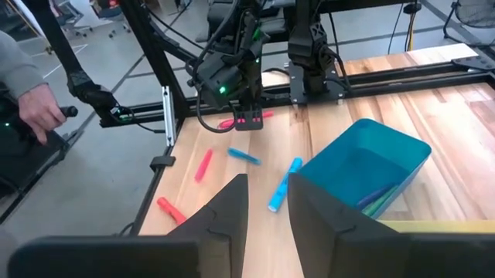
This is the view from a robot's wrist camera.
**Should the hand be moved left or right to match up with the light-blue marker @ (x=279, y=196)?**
Right.

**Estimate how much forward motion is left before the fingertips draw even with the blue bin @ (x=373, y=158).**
33.8 centimetres.

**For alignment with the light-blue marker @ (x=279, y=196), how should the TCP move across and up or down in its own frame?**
4.9 centimetres right, then 19.2 centimetres down.

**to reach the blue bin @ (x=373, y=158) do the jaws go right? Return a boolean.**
True

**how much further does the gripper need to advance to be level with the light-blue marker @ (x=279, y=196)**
28.6 centimetres.

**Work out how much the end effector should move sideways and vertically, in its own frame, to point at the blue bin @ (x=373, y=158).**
23.3 centimetres right, then 14.3 centimetres down.

